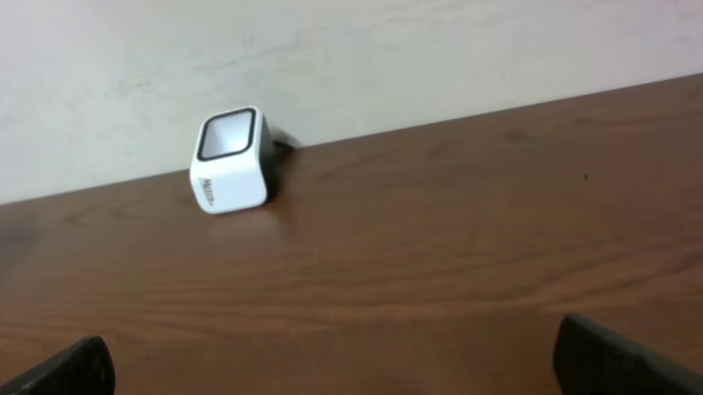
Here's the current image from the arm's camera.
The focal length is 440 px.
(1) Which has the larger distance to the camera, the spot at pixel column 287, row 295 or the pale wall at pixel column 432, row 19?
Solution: The pale wall at pixel column 432, row 19 lies farther out.
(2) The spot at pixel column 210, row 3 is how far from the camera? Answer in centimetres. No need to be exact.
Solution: I'd say 52 centimeters.
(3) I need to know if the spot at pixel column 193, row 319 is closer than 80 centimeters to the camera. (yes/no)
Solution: Yes.
